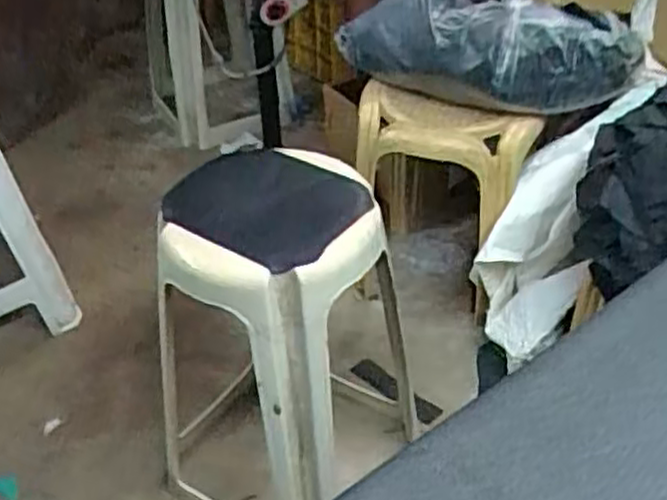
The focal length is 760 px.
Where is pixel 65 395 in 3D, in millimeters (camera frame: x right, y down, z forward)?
(-550, 299, 1516)

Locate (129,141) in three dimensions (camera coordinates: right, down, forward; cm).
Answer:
(-60.0, -31.6, 221.1)

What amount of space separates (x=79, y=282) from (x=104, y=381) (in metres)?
0.347

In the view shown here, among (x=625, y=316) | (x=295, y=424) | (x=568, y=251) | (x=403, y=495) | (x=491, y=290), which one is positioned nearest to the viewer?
(x=403, y=495)

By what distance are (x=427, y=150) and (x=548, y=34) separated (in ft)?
0.844

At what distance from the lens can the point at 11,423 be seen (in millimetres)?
1454

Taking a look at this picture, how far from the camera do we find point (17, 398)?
151.1 cm

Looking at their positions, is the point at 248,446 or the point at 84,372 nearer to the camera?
the point at 248,446

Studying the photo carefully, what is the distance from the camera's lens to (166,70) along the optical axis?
96.51 inches

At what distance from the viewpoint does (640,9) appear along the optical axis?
1409 mm

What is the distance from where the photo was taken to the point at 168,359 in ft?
3.891

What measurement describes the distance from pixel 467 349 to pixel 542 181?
1.261 ft

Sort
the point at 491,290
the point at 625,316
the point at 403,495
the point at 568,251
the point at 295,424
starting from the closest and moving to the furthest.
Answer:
the point at 403,495, the point at 625,316, the point at 295,424, the point at 568,251, the point at 491,290

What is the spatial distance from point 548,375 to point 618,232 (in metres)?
0.730

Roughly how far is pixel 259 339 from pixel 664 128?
0.618 meters

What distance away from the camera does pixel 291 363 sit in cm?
98.1

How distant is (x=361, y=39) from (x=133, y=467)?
2.924 feet

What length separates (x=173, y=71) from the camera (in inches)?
94.51

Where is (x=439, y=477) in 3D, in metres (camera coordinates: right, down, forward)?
(0.061, 0.134, 0.450)

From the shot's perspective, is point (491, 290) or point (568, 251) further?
point (491, 290)

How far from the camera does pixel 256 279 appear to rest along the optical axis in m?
0.895

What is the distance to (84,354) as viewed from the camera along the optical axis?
158.8 cm

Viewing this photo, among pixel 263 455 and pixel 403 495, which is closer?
pixel 403 495
